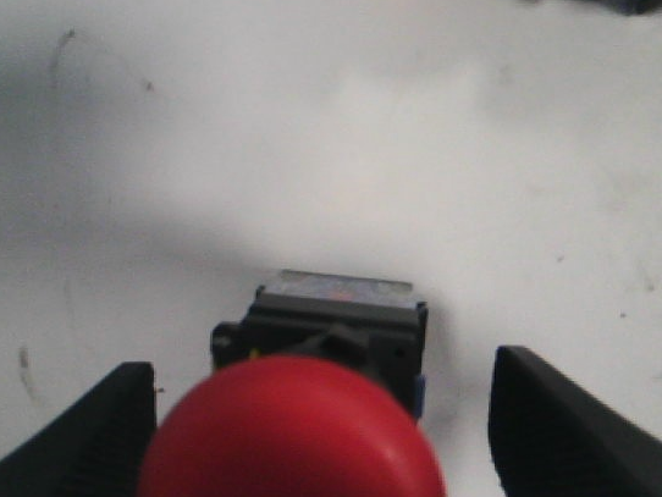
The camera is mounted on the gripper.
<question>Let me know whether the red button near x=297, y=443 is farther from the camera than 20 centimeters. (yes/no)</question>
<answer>no</answer>
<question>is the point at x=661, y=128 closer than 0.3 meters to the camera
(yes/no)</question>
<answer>yes</answer>
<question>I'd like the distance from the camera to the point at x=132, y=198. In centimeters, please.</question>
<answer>16.4 centimeters</answer>
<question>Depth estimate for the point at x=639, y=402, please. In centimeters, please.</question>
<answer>16.0 centimeters</answer>
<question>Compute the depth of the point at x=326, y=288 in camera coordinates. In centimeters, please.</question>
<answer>14.5 centimeters</answer>
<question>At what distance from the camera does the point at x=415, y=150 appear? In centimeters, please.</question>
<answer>15.4 centimeters</answer>
